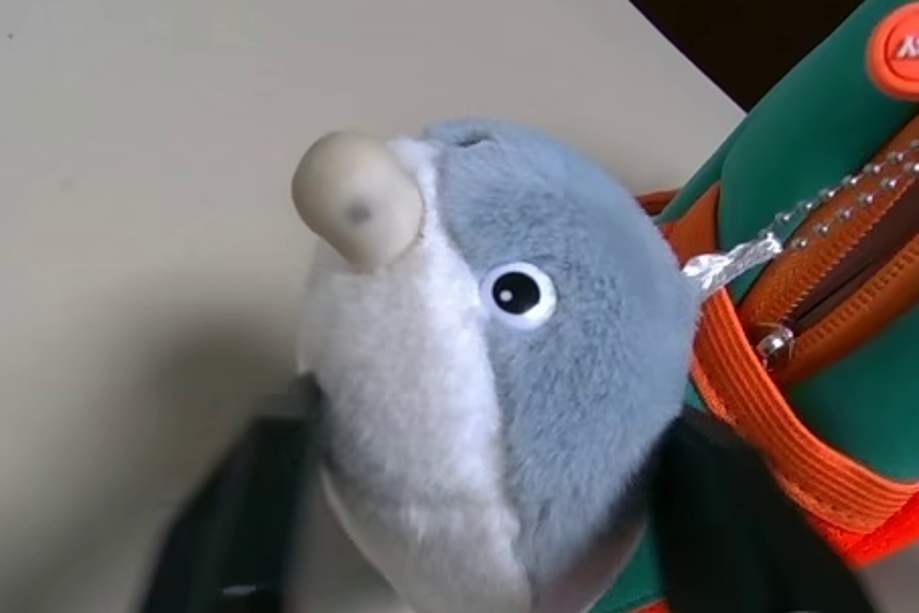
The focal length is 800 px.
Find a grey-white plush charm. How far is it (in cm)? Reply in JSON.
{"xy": [502, 309], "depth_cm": 11.2}
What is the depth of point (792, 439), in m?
0.15
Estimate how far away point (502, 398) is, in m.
0.11
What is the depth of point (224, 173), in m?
0.27
